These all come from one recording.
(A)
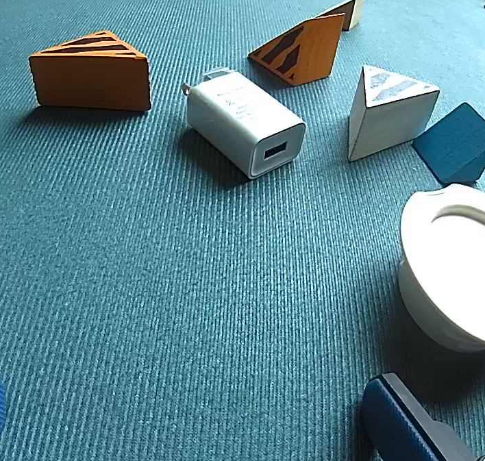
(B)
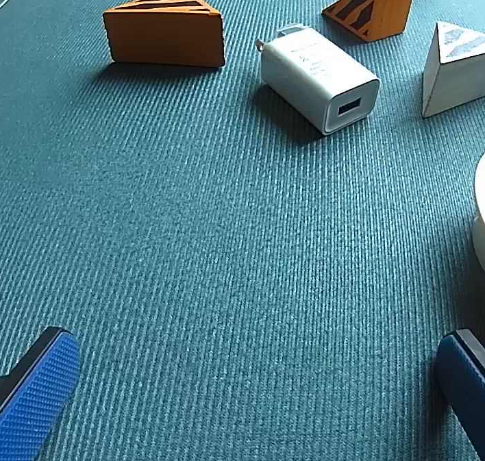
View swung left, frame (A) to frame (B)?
yes
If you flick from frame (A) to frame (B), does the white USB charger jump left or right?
right
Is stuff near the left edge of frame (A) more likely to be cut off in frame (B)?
no
